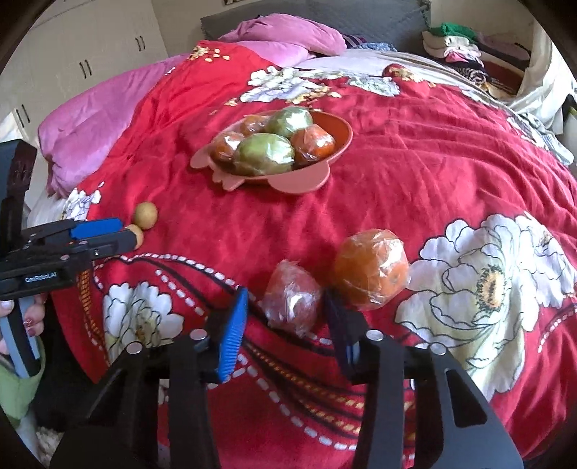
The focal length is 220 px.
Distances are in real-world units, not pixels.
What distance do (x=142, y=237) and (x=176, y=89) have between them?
359 mm

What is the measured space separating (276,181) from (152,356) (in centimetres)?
13.9

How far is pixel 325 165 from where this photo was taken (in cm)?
16.2

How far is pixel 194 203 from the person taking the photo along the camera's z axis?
185 millimetres

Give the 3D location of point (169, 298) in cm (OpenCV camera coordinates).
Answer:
(-7.9, 4.1, 13.1)

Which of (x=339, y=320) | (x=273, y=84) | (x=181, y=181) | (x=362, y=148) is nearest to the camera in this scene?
(x=339, y=320)

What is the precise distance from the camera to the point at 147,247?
16.8 cm

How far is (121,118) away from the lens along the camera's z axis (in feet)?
1.02

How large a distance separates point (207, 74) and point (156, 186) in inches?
13.26

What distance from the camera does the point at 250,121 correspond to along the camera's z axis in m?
0.22

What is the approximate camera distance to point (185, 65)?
353 millimetres

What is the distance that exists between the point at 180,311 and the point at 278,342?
67 mm

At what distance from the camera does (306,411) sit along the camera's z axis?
0.08 meters

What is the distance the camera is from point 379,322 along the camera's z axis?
4.02 inches

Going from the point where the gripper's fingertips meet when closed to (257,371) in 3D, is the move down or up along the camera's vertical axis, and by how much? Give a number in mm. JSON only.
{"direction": "down", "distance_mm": 31}

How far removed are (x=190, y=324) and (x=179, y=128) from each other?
34.2 cm

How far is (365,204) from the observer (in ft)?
0.48

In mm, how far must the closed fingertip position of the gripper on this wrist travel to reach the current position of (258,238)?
47

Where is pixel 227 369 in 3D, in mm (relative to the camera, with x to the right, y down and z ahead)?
(-21, 48, 69)

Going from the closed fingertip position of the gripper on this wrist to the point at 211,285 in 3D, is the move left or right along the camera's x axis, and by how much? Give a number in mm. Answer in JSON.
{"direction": "left", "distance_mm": 49}

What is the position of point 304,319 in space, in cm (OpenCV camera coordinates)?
(0.9, 4.0, 10.3)

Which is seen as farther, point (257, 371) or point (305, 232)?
point (305, 232)

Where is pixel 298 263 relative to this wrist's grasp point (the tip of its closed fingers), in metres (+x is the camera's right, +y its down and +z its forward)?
(0.007, -0.021, 0.006)

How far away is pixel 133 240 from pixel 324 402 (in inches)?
7.04

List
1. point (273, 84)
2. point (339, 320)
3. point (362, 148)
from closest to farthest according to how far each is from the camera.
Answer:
point (339, 320) → point (362, 148) → point (273, 84)

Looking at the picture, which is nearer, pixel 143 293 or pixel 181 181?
pixel 143 293
